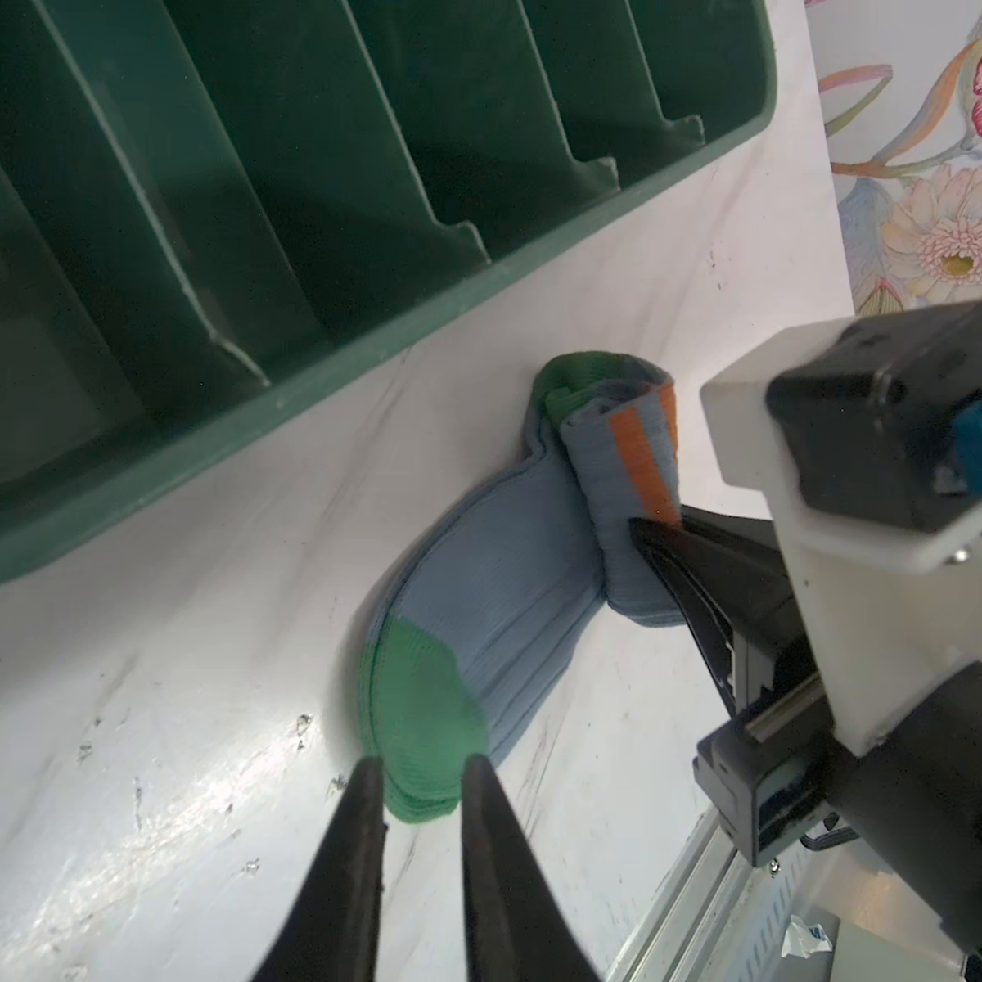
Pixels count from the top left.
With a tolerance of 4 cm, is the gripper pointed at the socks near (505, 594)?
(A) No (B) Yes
A
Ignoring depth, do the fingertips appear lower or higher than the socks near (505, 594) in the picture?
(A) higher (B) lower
B
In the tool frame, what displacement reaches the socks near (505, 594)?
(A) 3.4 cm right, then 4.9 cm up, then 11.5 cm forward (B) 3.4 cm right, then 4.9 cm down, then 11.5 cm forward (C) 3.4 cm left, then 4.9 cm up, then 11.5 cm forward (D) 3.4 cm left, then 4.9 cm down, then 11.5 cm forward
B
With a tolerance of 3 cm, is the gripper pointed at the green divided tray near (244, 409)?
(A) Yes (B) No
B
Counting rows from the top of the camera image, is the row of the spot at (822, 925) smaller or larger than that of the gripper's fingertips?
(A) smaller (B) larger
B
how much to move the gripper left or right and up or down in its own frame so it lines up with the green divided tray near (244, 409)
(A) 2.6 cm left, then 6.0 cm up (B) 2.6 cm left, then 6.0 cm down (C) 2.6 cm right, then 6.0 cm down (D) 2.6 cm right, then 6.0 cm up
A
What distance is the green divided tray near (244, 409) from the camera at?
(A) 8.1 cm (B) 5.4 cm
A
